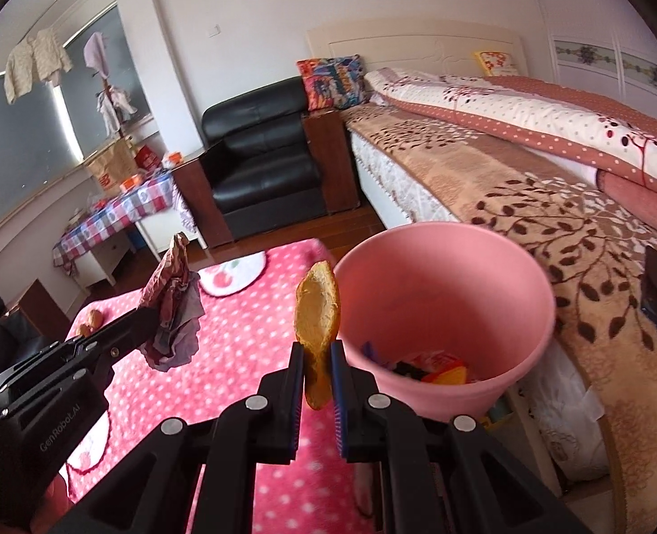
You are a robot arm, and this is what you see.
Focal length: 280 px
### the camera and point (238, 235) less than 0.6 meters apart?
no

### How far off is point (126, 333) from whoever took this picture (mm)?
114 millimeters

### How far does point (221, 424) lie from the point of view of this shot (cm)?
6.6 centimeters

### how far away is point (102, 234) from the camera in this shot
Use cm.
135.0 centimeters

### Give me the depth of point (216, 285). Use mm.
373 millimeters

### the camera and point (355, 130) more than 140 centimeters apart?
no

